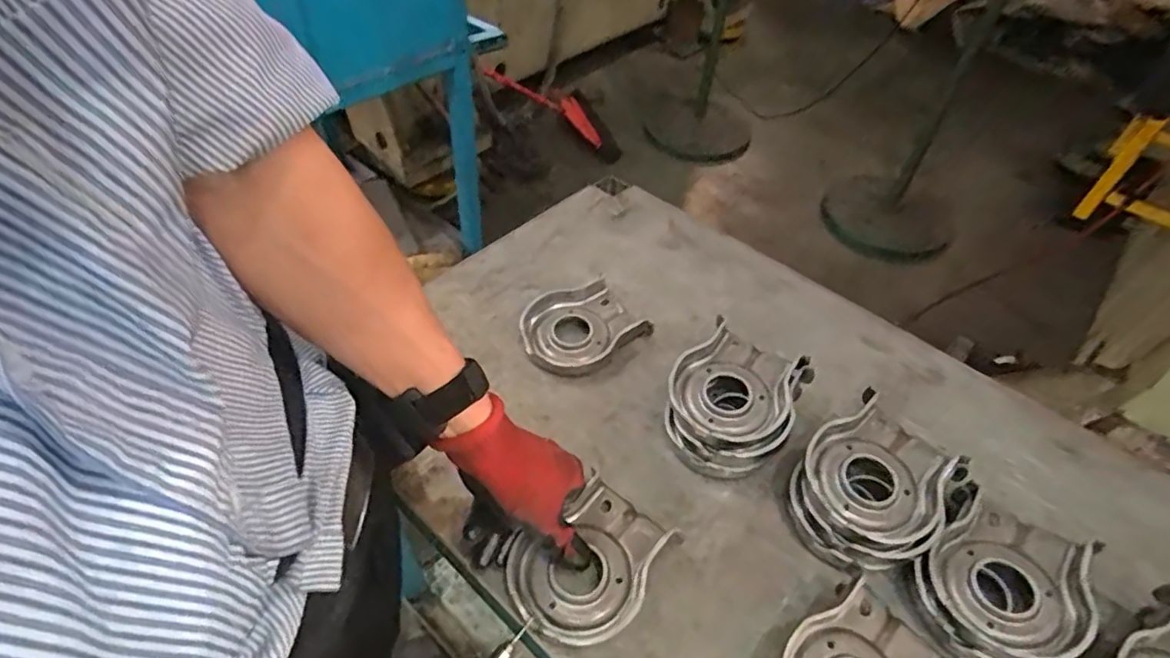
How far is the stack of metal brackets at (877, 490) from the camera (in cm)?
49.7
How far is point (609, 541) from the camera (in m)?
0.441
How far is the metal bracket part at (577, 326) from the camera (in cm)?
62.9
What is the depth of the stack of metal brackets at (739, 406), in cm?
55.0
